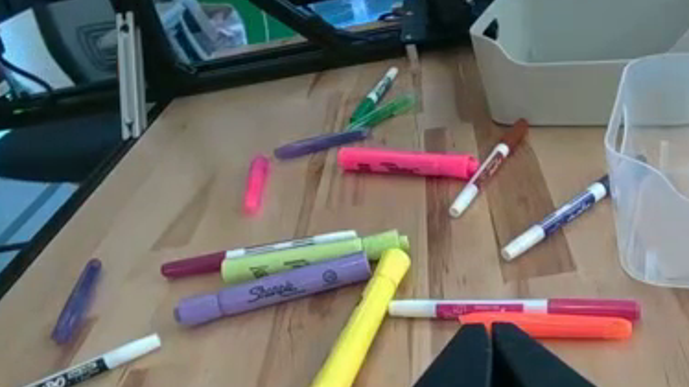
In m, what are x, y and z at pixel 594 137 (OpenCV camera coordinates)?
(0.199, -0.045, 0.458)

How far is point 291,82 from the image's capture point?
75.2cm

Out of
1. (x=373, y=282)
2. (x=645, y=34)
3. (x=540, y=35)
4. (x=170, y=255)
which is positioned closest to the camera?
(x=373, y=282)

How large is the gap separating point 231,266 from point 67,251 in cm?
18.3

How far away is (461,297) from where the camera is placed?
33.6 centimetres

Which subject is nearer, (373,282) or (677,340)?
(677,340)

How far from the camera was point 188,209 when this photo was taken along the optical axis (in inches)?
20.54

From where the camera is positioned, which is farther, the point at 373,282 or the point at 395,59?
the point at 395,59

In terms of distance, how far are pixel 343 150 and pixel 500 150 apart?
5.19 inches

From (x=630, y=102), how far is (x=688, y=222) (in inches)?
5.47

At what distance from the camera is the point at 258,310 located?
375mm

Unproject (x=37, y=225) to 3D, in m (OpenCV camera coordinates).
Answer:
(-0.263, 0.030, 0.562)

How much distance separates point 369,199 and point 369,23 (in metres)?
0.45

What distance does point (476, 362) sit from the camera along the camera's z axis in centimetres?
8.3

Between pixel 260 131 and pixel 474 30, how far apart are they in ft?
0.80

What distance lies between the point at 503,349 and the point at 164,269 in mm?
377

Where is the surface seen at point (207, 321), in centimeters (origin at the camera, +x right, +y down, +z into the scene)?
(-8.3, 7.9, 37.8)

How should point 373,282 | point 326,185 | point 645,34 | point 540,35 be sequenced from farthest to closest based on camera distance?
1. point 540,35
2. point 645,34
3. point 326,185
4. point 373,282

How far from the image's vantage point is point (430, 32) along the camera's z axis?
0.71 m

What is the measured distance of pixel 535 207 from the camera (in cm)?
39.6

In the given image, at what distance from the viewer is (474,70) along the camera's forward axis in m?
0.64

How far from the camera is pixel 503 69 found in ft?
1.57

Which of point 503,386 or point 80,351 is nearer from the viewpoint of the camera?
point 503,386
